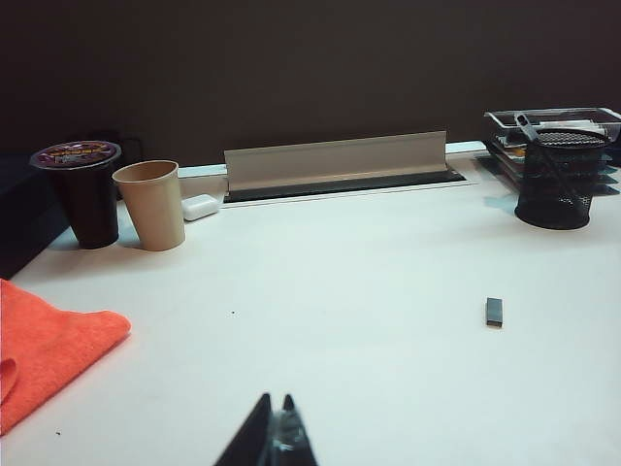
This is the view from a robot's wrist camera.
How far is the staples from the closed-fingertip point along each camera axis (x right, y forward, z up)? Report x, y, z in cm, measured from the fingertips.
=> 16.2, 28.9, -3.0
